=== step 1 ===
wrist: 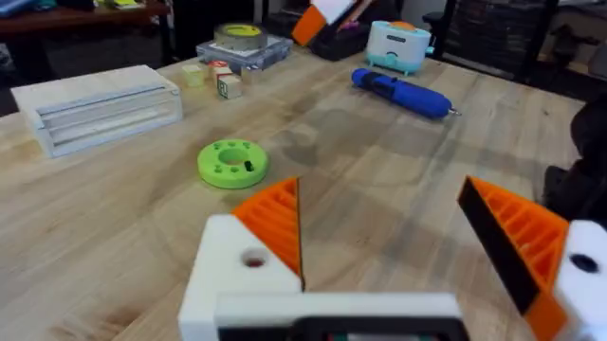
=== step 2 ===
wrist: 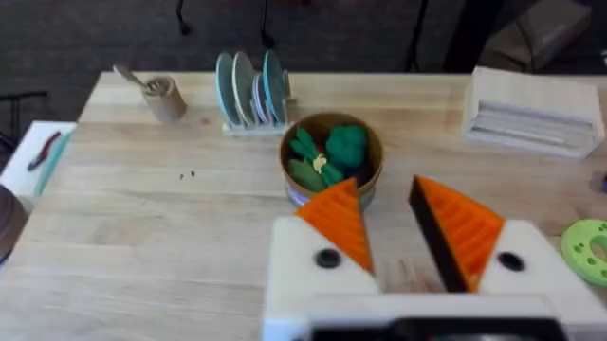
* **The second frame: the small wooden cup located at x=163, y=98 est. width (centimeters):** 6
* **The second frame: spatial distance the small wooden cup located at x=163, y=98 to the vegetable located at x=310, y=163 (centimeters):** 29
